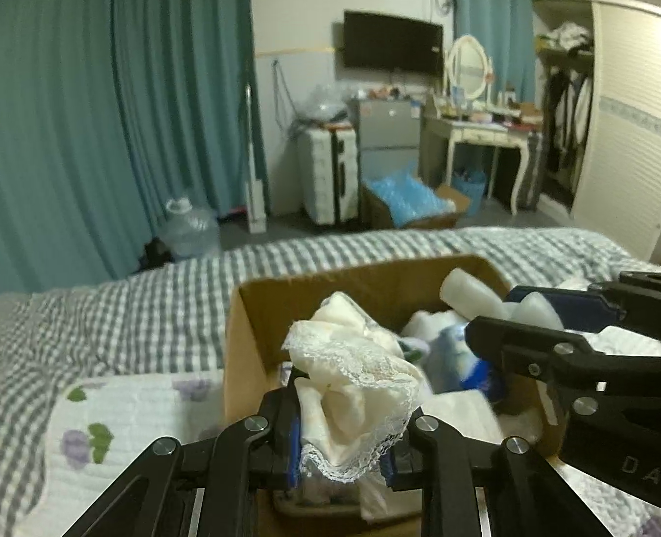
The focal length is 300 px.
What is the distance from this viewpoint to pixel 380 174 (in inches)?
68.57

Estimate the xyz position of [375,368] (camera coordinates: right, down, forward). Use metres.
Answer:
(0.014, 0.031, 0.090)

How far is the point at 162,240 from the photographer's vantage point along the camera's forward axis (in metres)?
1.369

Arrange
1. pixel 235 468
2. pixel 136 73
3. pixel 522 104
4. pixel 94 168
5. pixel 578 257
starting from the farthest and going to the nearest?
pixel 522 104 → pixel 136 73 → pixel 94 168 → pixel 578 257 → pixel 235 468

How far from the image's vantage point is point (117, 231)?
55.39 inches

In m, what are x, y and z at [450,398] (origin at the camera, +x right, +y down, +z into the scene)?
(0.077, 0.082, 0.168)

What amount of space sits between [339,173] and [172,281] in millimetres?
1415

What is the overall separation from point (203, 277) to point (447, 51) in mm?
2264

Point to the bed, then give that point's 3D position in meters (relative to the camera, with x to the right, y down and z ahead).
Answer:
(93,314), at (-0.354, 0.061, 0.346)

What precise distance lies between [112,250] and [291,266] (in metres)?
1.476

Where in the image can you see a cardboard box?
(250, 334)

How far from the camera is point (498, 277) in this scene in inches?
9.07

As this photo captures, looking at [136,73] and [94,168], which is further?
[136,73]

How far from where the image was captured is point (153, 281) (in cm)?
39.7

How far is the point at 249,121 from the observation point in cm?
176.6

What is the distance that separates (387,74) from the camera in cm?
172.5

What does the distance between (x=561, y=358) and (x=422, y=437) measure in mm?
49

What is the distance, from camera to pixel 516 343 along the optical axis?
95 mm

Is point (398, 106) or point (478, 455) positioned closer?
point (478, 455)
